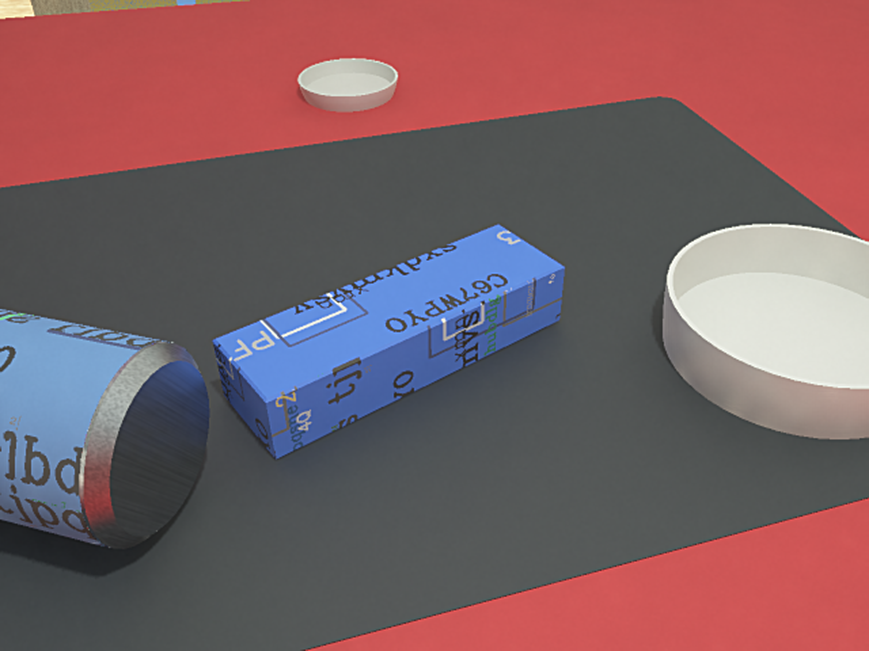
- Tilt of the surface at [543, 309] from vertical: 0°
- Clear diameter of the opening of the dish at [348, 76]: 50 mm
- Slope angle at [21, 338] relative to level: 4°
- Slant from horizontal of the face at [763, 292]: 0°
